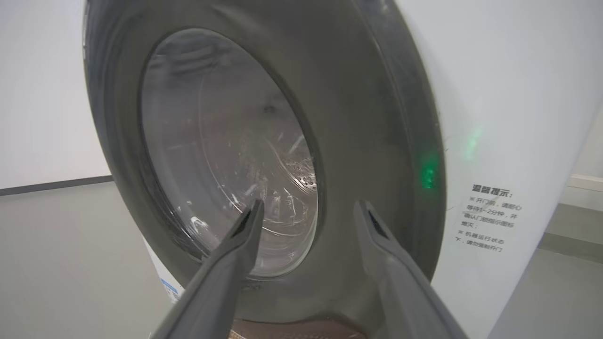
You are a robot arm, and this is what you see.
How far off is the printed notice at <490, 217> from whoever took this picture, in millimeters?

149 mm

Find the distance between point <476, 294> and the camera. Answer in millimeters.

175 mm

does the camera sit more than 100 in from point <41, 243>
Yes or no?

No

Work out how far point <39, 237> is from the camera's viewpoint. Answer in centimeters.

101.0 cm

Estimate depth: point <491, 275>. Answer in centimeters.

16.4 cm

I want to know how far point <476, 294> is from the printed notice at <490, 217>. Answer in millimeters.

69 mm

